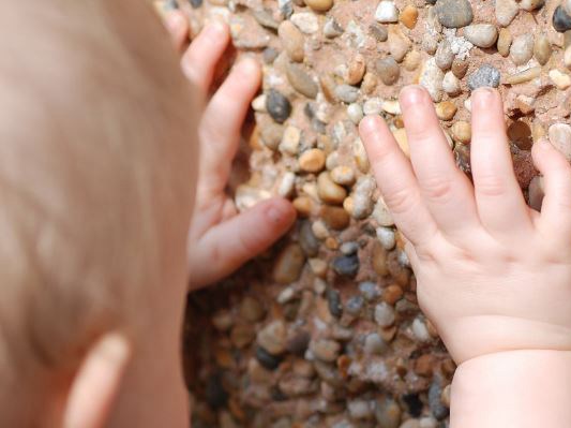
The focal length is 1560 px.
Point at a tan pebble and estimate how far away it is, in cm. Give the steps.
Location: (291, 41)
Edges: (284, 21), (300, 61)
Size in the image = sqrt((300 - 284)^2 + (61 - 21)^2) = 43 px
Physical size ≈ 1.5 cm
Distance = focal length * physical size / size in the image = 1560 * 1.5 / 43 = 54.4 cm
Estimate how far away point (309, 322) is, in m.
0.580
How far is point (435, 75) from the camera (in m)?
0.503
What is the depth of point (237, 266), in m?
0.584
